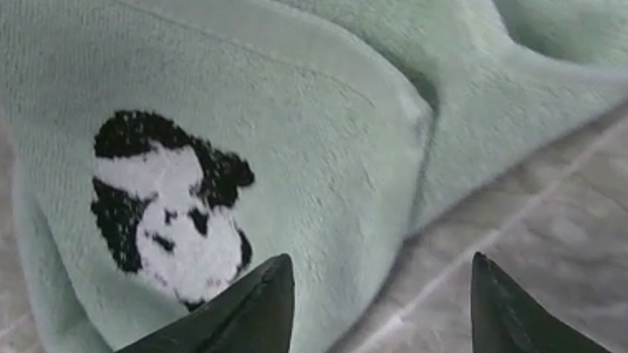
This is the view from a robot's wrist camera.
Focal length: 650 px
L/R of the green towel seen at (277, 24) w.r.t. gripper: Left.
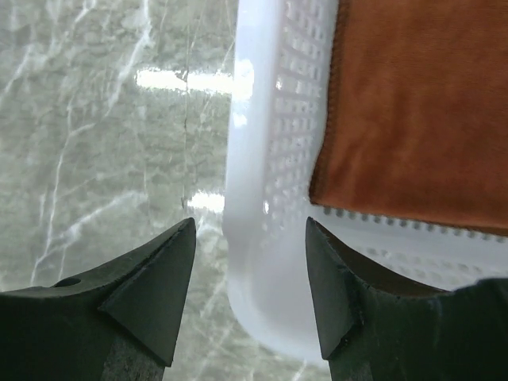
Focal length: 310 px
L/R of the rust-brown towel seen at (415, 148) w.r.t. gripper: Right.
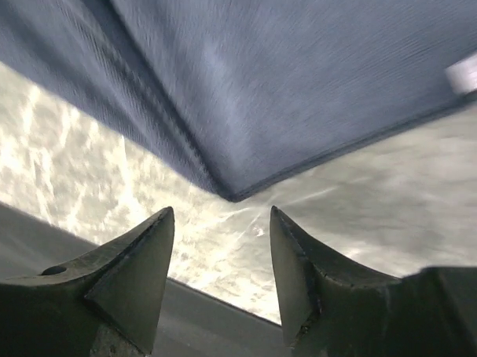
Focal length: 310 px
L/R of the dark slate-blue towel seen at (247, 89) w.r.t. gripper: Right.
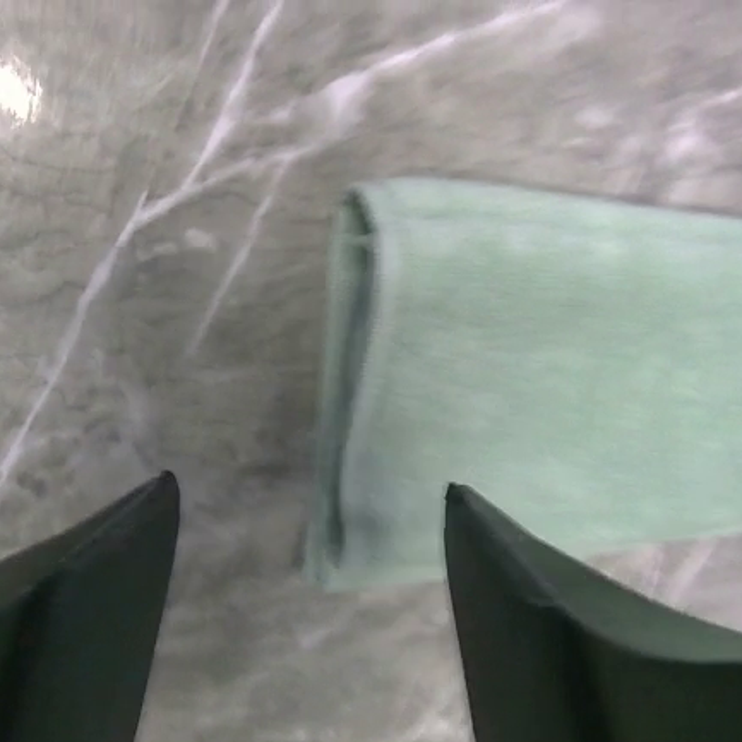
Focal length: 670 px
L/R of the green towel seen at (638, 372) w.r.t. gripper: Right.
